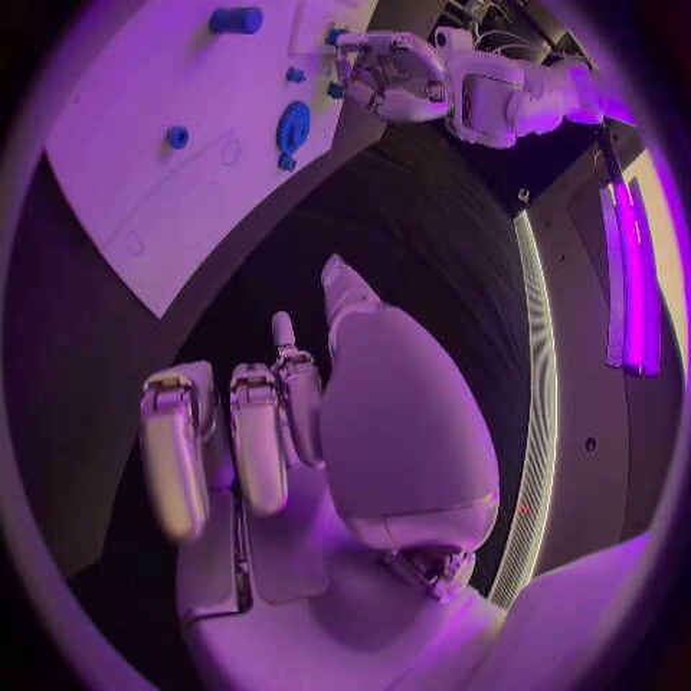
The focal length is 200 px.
Depth check: which is nearer the camera, the spot at pixel (285, 147) or the spot at pixel (186, 202)? spot at pixel (186, 202)
Order the spot at pixel (226, 163) and the spot at pixel (203, 160) by distance to the camera: which is closest? spot at pixel (203, 160)
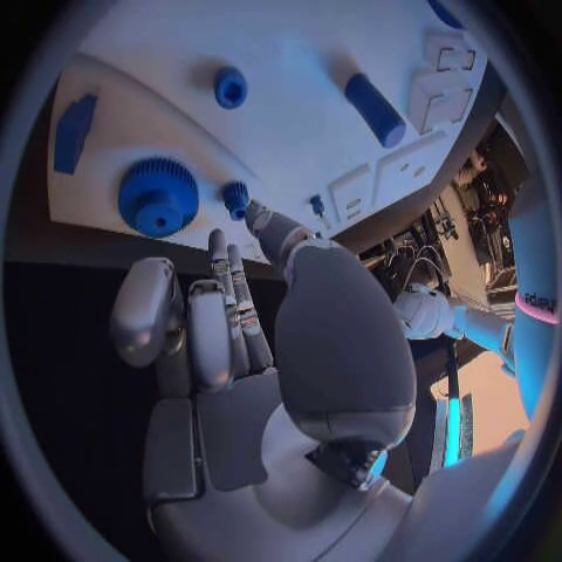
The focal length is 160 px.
Depth check: which is nearer the camera, the small blue peg at (238, 196) or the spot at pixel (379, 129)? spot at pixel (379, 129)
Order the spot at pixel (306, 168) and the blue gear at (157, 196) by distance to the camera: which is closest? blue gear at (157, 196)
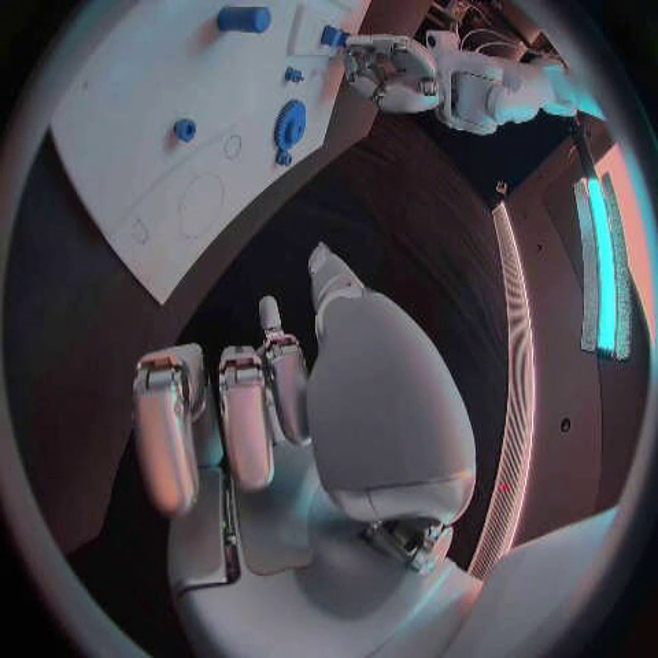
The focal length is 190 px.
Depth check: which is nearer the camera, the gear at (289, 125) or the spot at pixel (172, 226)? spot at pixel (172, 226)
Order the spot at pixel (240, 132) and the spot at pixel (278, 156) by distance to the camera: which is closest? spot at pixel (240, 132)
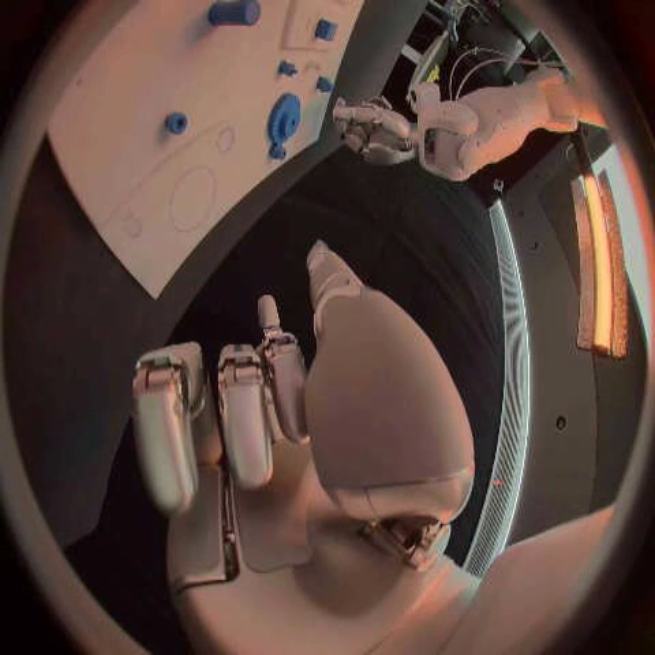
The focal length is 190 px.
Depth check: which is nearer the camera, the spot at pixel (190, 194) or the spot at pixel (179, 173)? spot at pixel (179, 173)
Order the spot at pixel (182, 194) and the spot at pixel (229, 160) by distance to the camera: which is closest? spot at pixel (182, 194)
